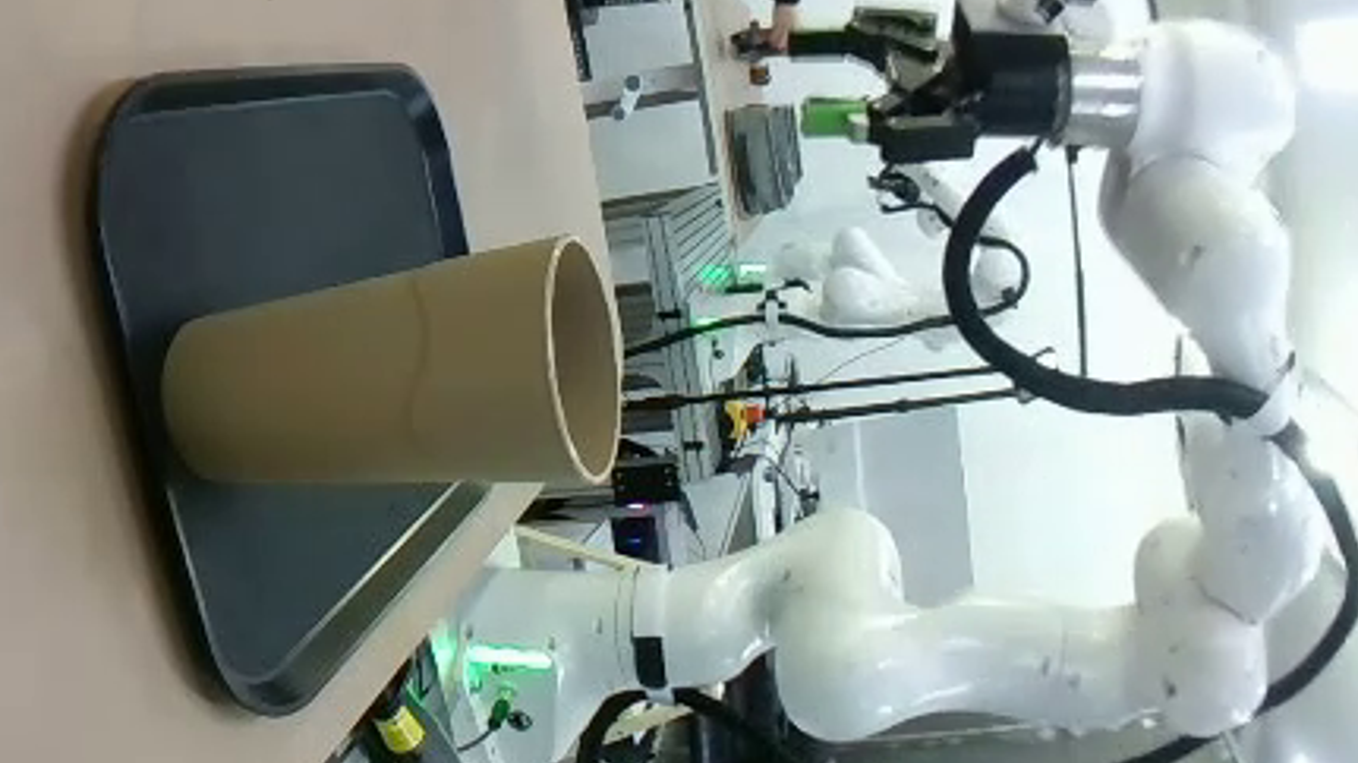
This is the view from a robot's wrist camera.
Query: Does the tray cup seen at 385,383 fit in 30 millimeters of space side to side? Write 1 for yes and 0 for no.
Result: 0
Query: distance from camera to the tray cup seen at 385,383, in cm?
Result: It's roughly 37.7 centimeters from the lens.
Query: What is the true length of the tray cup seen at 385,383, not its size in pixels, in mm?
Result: Roughly 171 millimeters at its longest.
